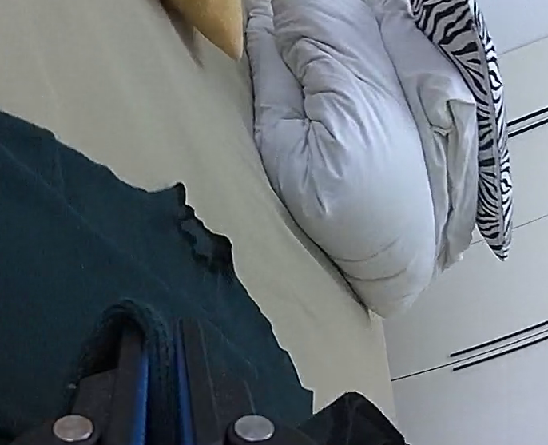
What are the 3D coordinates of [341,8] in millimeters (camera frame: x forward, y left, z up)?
(789, -131, 364)

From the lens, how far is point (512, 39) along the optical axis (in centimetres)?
233.3

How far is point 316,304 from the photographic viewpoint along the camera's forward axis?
737 millimetres

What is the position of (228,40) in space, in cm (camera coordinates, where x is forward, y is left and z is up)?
(59.5, 5.2, 23.2)

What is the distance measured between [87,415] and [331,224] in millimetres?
671

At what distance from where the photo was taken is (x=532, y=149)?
212.1cm

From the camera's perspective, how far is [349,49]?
75.5cm

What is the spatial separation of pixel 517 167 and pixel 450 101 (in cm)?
164.5

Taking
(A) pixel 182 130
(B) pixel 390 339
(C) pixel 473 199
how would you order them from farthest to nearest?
1. (B) pixel 390 339
2. (C) pixel 473 199
3. (A) pixel 182 130

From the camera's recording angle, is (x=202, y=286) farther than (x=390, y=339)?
No

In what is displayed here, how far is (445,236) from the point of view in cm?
98.2

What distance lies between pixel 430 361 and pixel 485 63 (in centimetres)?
148.1

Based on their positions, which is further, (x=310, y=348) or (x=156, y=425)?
(x=310, y=348)

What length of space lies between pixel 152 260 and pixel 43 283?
0.12 metres

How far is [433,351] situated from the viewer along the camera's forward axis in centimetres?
191.1

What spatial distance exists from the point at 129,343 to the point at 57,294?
0.481 feet

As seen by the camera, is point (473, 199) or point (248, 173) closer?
point (248, 173)

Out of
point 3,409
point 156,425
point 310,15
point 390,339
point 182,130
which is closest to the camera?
point 156,425

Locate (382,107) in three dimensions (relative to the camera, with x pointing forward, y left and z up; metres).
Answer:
(0.725, -0.171, 0.171)

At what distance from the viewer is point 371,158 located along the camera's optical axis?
0.70 m

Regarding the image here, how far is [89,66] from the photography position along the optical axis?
33.9 centimetres

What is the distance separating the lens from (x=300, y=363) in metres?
0.59

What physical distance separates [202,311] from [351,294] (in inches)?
26.70
